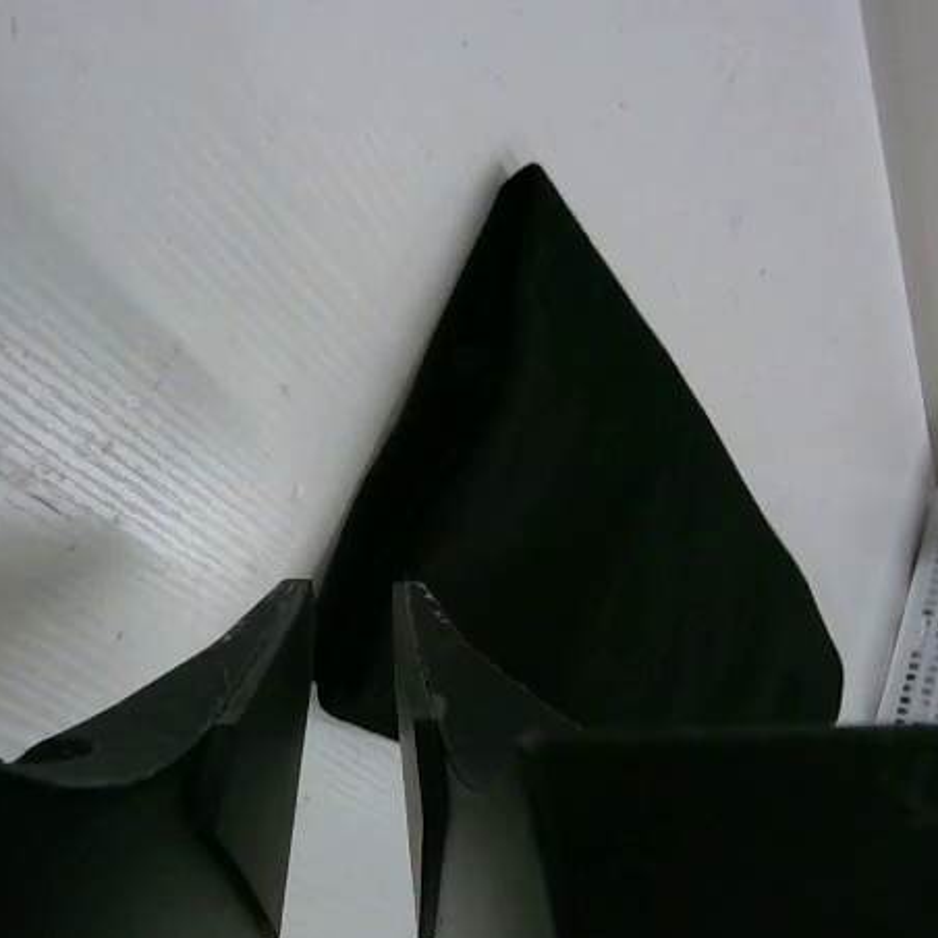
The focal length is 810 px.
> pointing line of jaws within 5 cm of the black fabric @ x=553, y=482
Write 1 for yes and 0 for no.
0
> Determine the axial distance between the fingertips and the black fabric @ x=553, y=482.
0.088 m
